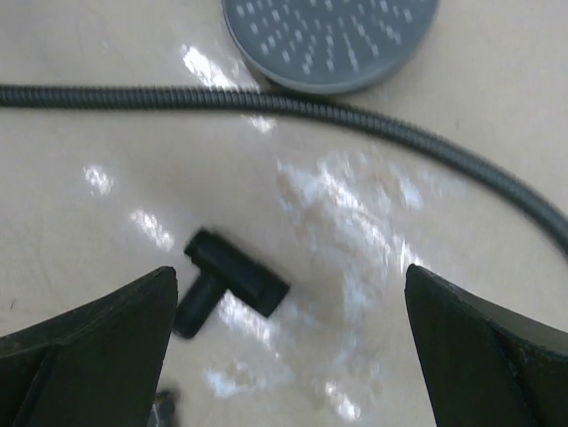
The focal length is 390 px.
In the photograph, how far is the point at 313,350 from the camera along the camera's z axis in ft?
0.797

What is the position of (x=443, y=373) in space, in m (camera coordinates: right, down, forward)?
(0.046, 0.046, 0.109)

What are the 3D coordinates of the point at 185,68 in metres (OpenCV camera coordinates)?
(-0.061, -0.089, 0.245)

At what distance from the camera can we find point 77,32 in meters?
0.248

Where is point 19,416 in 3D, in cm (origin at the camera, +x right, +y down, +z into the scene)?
(-4.4, 3.4, 6.4)

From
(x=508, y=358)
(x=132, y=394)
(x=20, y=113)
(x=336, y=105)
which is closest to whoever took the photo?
(x=508, y=358)

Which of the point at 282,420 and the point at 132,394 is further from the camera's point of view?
the point at 282,420

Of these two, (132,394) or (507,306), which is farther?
(507,306)

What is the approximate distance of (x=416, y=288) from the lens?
133mm

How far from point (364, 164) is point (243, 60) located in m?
0.098

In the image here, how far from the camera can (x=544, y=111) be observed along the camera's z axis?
23.5 centimetres

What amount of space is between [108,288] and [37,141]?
0.337ft

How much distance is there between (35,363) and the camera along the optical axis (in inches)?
2.68

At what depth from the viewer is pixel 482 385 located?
85 millimetres

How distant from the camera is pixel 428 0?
0.201m

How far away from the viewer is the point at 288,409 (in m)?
0.244

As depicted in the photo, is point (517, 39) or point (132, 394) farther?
point (517, 39)

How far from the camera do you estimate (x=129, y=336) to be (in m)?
0.106

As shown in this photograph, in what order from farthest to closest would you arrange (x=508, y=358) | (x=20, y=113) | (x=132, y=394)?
1. (x=20, y=113)
2. (x=132, y=394)
3. (x=508, y=358)

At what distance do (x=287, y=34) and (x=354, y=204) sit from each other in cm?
10.4

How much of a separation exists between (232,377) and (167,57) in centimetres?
20.5

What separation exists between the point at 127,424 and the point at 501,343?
9.7 cm

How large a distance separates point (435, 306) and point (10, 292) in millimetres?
261
